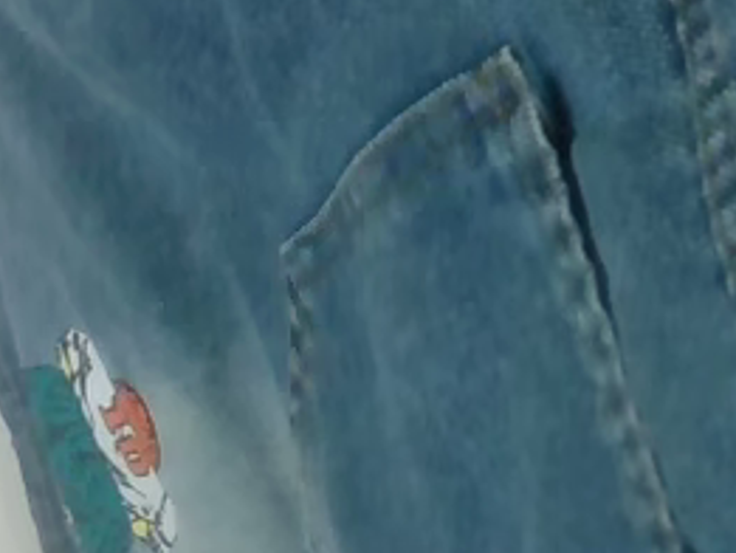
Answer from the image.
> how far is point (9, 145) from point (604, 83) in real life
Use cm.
21.6 cm
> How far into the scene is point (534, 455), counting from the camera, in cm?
24.8 cm
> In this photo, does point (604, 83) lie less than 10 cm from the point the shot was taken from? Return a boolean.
false
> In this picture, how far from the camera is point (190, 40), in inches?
11.9 in
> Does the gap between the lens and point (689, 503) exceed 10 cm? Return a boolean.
true
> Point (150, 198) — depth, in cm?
34.7 cm
